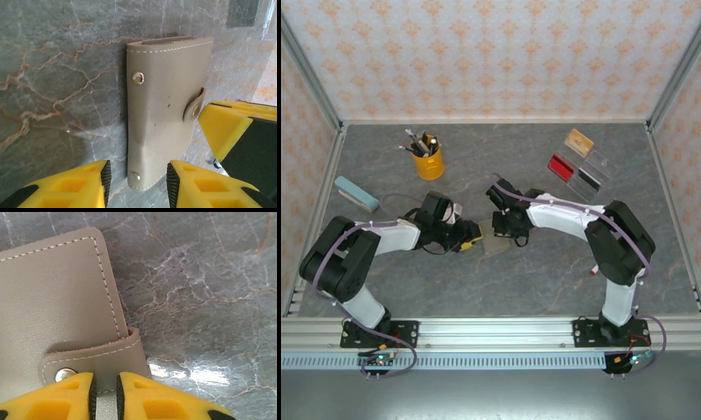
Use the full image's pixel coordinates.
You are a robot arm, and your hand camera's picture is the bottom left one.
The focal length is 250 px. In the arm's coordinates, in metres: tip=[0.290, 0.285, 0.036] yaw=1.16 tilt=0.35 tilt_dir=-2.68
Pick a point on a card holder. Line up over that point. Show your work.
Card holder: at (27, 306)
Where the gripper would land: (108, 380)
Error right in the picture ≈ -0.034 m
Error up in the picture ≈ 0.027 m
Picture right, in the arm's axes = (cos(yaw), sin(yaw)) = (cos(1.16), sin(1.16)) = (0.399, 0.917)
Picture up, in the arm's axes = (-sin(yaw), cos(yaw)) = (-0.917, 0.399)
Move = error right × picture right + error up × picture up = -0.034 × (0.399, 0.917) + 0.027 × (-0.917, 0.399) = (-0.038, -0.020) m
Target = tip + move = (0.290, 0.285) + (-0.038, -0.020) = (0.252, 0.265) m
Distance to move = √((-0.038)² + (-0.020)²) = 0.043 m
Lined up to begin with (within 0.02 m)? 0.043 ≥ 0.02, so no
